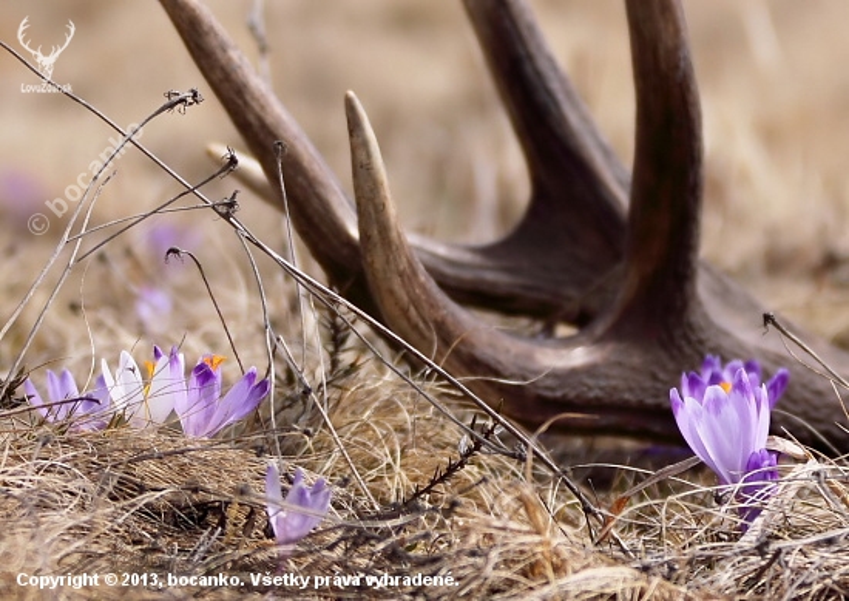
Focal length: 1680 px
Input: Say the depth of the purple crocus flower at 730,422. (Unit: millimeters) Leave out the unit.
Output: 658
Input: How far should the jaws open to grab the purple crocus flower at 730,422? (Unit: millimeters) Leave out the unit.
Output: 45
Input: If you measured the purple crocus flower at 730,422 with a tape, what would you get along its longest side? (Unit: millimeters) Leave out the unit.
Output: 65
